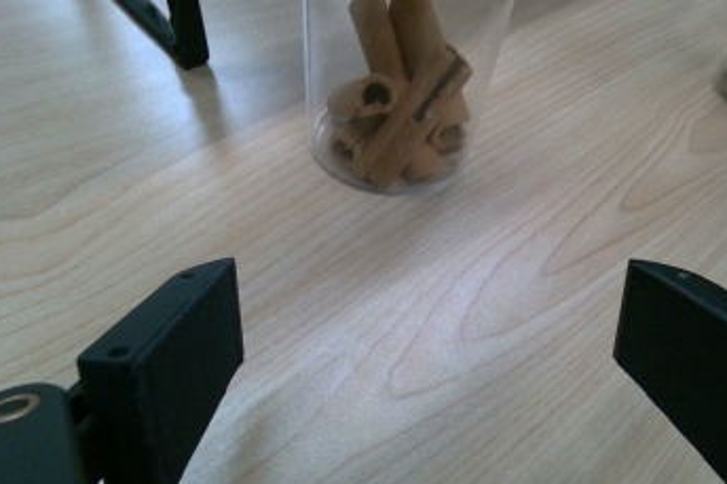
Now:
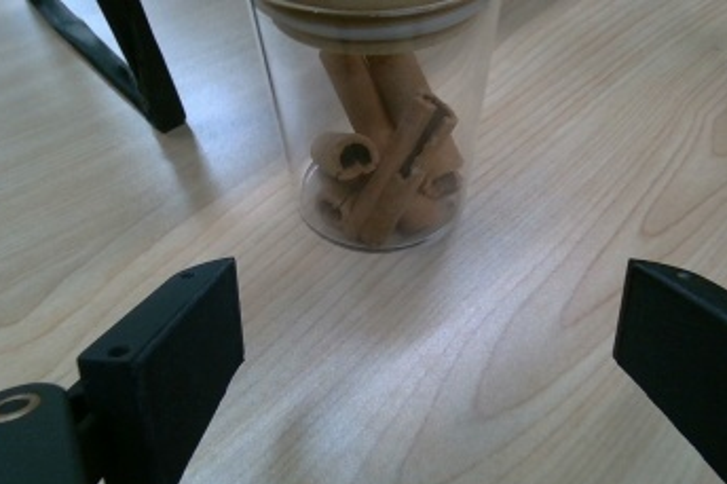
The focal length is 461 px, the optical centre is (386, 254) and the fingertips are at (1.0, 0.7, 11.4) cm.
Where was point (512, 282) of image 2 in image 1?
[503, 233]
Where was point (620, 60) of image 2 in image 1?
[616, 62]
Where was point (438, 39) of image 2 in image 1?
out of view
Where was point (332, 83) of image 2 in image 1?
[356, 30]
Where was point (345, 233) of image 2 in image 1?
[354, 174]
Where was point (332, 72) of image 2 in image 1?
[357, 20]
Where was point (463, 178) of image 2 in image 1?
[468, 137]
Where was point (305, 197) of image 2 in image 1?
[318, 141]
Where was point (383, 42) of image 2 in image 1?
out of view
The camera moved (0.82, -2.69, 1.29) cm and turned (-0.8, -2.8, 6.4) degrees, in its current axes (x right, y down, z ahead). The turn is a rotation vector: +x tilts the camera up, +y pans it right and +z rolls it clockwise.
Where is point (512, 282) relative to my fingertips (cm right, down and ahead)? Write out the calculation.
Same point in image 1: (503, 233)
Lens distortion: small
Without the rotation = (503, 233) rotated by (0.8, 2.8, -6.4) degrees = (524, 212)
Parallax in y = 212 - 282 = -70 px
Pixels from centre = 212 - 254 = -42 px
Depth = (focal length * move down - pixels from centre * move ahead) / parallax = (461 * (-2.69) - (-42) * 1.29) / (-70) = (-1240.09 - (-54.18)) / (-70) = -1185.91 / (-70) = 16.9 cm
Right of the camera = (x - centre x) * depth / focal length = (512 - 386) * 16.9 / 461 = 4.6 cm
Down from the camera = (y - centre y) * depth / focal length = (282 - 254) * 16.9 / 461 = 1.0 cm
From the fingertips = (right, down, depth) - fingertips = (4.6, 1.0, 16.9) - (1.0, 0.7, 11.4) = (3.6, 0.3, 5.5) cm
Would the fingertips close on that exact spot? no
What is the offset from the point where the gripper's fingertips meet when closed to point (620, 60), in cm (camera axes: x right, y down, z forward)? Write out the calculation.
Same point in image 1: (616, 62)
Lens distortion: small
Without the rotation = (616, 62) rotated by (0.8, 2.8, -6.4) degrees = (622, 23)
Parallax in y = 23 - 60 = -37 px
Pixels from centre = 23 - 254 = -231 px
Depth = (focal length * move down - pixels from centre * move ahead) / parallax = (461 * (-2.69) - (-231) * 1.29) / (-37) = (-1240.09 - (-297.99)) / (-37) = -942.1 / (-37) = 25.5 cm
Right of the camera: about 13.1 cm
Down from the camera: about -10.9 cm
From the fingertips = (right, down, depth) - fingertips = (13.1, -10.9, 25.5) - (1.0, 0.7, 11.4) = (12.1, -11.6, 14.1) cm
Would the fingertips close on that exact spot? no
